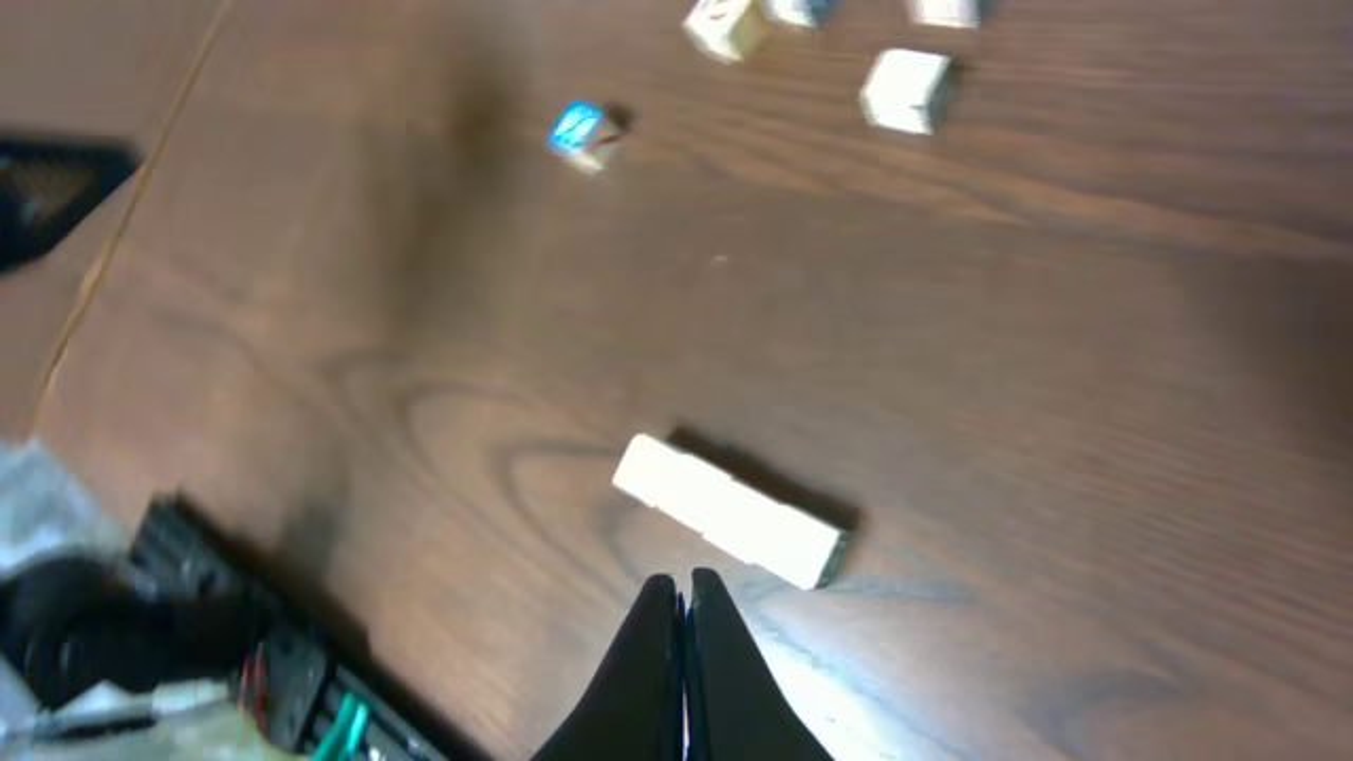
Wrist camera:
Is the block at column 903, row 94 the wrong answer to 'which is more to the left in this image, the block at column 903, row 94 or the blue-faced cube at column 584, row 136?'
Yes.
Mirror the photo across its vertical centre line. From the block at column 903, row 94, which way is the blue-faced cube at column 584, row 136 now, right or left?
Right.
